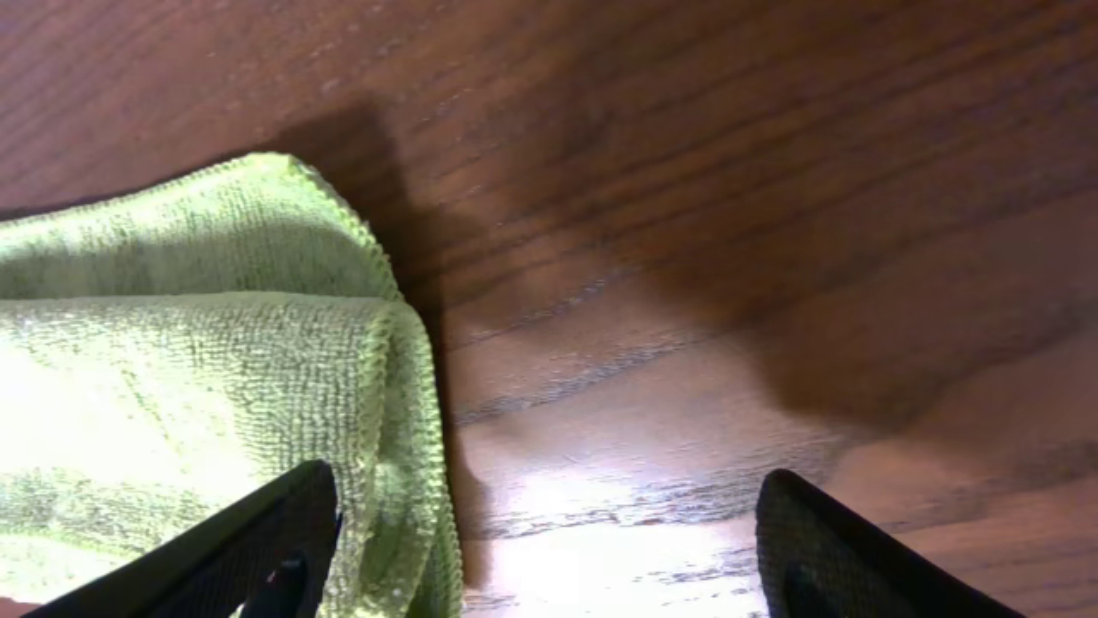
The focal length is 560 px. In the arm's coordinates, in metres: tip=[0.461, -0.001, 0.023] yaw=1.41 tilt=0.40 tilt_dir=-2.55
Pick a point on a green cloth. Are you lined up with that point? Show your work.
Green cloth: pixel (215, 351)
Where the gripper would land: (583, 443)
Gap right in the image ≈ -0.073 m
Gap up in the image ≈ 0.023 m
Image right, in the arm's axes = (cos(yaw), sin(yaw)) = (cos(1.41), sin(1.41)) = (0.160, 0.987)
Image up, in the arm's axes = (-sin(yaw), cos(yaw)) = (-0.987, 0.160)
Move = gap right · image right + gap up · image up = -0.073 · (0.160, 0.987) + 0.023 · (-0.987, 0.160) = (-0.034, -0.068) m
Target = tip + move = (0.461, -0.001) + (-0.034, -0.068) = (0.427, -0.069) m
Distance to move = √((-0.034)² + (-0.068)²) = 0.076 m
Lined up (within 0.02 m)? 0.076 ≥ 0.02, so no
